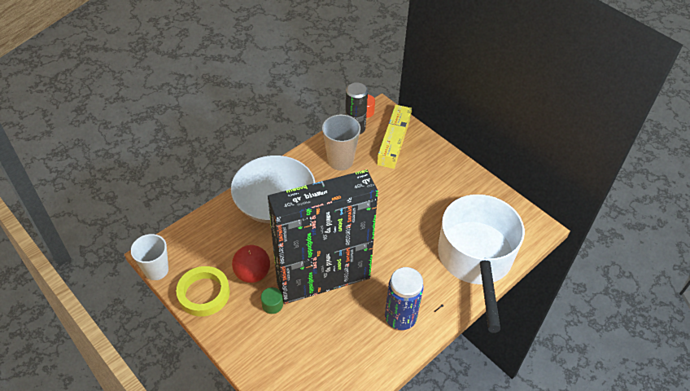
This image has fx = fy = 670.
> Please report the distance between the lens and the spot at (430, 182). In cm, please. Just the number.
160
> Compute the depth of the box @ (394, 137) in camera coordinates. In cm, please. Just the number.
164
> I want the one farther from the camera, the cylinder @ (272, 300) or the can @ (357, 103).
can
> Estimate, in the real 3D scene, the distance from the cup @ (150, 252) to the box @ (394, 137). In cm, please. Just the number.
63
